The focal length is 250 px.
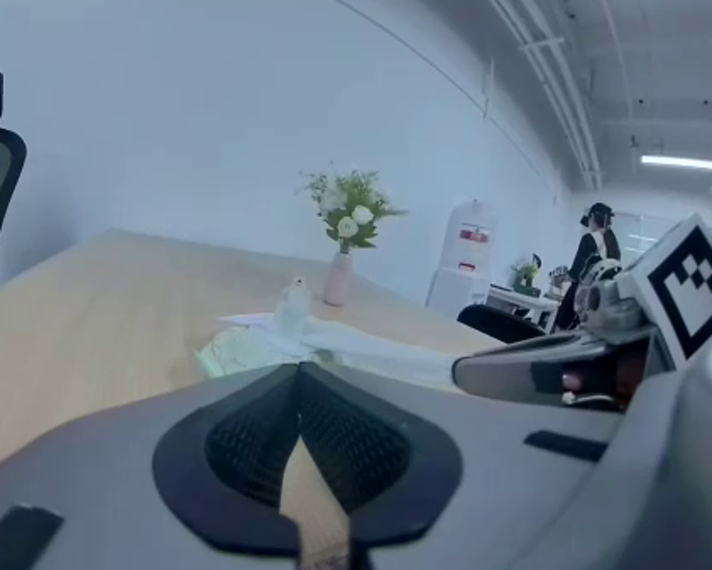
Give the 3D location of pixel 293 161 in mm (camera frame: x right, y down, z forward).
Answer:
(-255, -528, 983)

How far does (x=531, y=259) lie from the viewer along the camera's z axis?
296.3 centimetres

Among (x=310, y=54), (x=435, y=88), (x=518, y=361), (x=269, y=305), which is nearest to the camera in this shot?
(x=518, y=361)

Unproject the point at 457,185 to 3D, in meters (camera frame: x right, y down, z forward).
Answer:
(0.723, -0.665, 1.678)

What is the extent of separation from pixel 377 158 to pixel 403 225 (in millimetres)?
419

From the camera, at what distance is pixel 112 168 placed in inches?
22.79

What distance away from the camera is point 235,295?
471mm

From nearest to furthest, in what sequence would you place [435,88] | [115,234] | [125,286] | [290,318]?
[290,318] < [125,286] < [115,234] < [435,88]

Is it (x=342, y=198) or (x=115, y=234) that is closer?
(x=342, y=198)

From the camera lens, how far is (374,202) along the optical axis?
49.6cm

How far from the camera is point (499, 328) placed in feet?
3.116

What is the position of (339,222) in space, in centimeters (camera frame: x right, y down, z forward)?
(-3.0, -11.8, 47.5)

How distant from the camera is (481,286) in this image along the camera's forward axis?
1657mm

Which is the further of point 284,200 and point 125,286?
point 284,200

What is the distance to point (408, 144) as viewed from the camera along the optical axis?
4.355 ft

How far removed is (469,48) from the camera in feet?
4.817

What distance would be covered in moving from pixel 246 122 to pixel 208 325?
885 mm

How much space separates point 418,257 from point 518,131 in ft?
6.108

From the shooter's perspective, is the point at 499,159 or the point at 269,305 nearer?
the point at 269,305

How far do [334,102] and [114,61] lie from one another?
3.116 feet

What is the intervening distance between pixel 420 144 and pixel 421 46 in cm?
66.4

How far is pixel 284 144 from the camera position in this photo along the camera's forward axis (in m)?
0.936

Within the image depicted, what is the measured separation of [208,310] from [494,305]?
237.4cm
